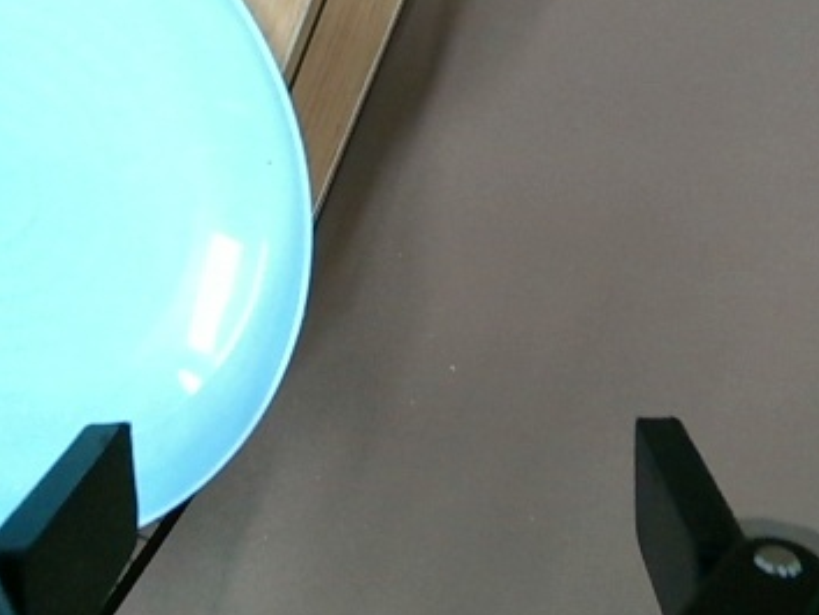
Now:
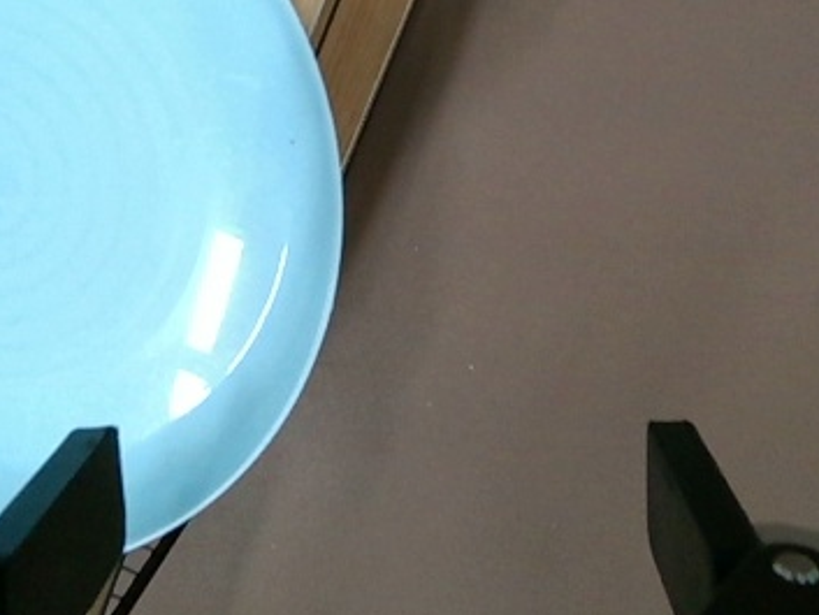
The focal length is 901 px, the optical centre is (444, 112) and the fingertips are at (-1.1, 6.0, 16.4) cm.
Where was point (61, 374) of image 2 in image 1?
[62, 373]
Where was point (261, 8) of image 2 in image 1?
[238, 42]
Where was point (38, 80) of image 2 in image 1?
[38, 104]
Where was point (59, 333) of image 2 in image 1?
[61, 334]
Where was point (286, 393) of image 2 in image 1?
[266, 387]
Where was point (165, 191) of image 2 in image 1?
[157, 205]
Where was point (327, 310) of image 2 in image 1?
[301, 316]
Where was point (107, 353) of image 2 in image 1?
[106, 353]
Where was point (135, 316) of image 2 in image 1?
[130, 319]
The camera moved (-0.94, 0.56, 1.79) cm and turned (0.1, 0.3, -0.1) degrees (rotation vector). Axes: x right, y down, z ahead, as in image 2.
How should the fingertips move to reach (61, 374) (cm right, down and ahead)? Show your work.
Same point in image 1: (62, 373)
Lens distortion: small
Corrected for the turn = (62, 373) rotated by (-0.1, -0.3, 0.1) degrees = (56, 375)
Shift in x = 56 - 61 = -5 px, too small to triangulate
Depth by eye ~ 21.3 cm
Right of the camera = (x - centre x) * depth / focal length = (61 - 444) * 21.3 / 901 = -9.1 cm
Down from the camera = (y - centre y) * depth / focal length = (374 - 112) * 21.3 / 901 = 6.2 cm
Offset = (right, down, depth) - fingertips = (-9.1, 6.2, 21.3) - (-1.1, 6.0, 16.4) = (-8.0, 0.2, 4.9) cm
Between the fingers? no
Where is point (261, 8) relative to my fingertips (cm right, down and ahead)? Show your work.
Same point in image 1: (238, 42)
Lens distortion: small
Corrected for the turn = (238, 42) rotated by (-0.1, -0.3, 0.1) degrees = (233, 43)
Shift in y = 43 - 8 = 35 px
Pixels from centre = 43 - 112 = -69 px
Depth = (focal length * move down - pixels from centre * move ahead) / shift = (901 * 0.56 - (-69) * 1.79) / 35 = (504.56 - (-123.51)) / 35 = 628.07 / 35 = 17.9 cm
Right of the camera = (x - centre x) * depth / focal length = (261 - 444) * 17.9 / 901 = -3.6 cm
Down from the camera = (y - centre y) * depth / focal length = (8 - 112) * 17.9 / 901 = -2.1 cm
Offset = (right, down, depth) - fingertips = (-3.6, -2.1, 17.9) - (-1.1, 6.0, 16.4) = (-2.5, -8.1, 1.5) cm
Between the fingers? no
